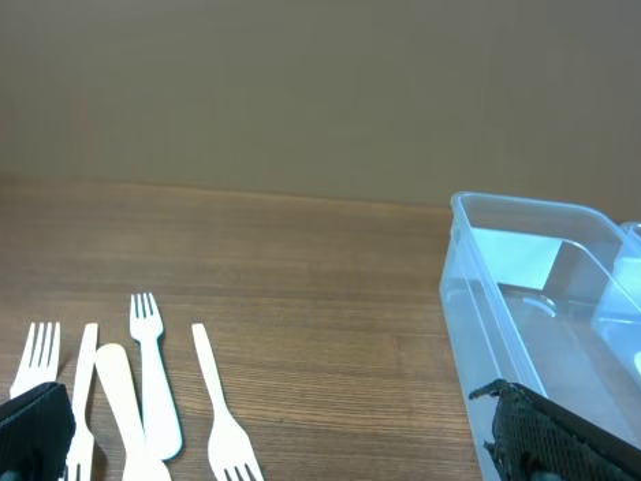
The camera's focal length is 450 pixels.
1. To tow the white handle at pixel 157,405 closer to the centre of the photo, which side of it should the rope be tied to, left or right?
right
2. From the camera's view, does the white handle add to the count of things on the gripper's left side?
yes
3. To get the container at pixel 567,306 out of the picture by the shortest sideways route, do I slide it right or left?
right
